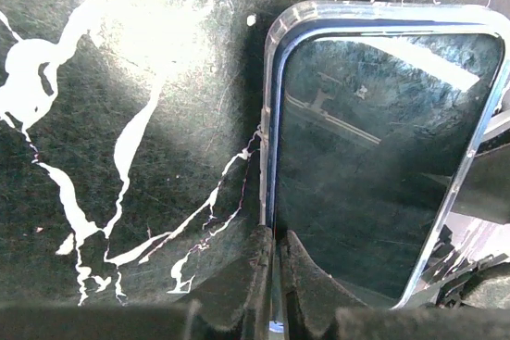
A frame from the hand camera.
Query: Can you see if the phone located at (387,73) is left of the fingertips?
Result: No.
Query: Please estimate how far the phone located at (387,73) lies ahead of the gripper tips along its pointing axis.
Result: 1.8 cm.
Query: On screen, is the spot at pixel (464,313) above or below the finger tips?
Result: Below.
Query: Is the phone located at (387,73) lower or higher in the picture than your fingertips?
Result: Higher.
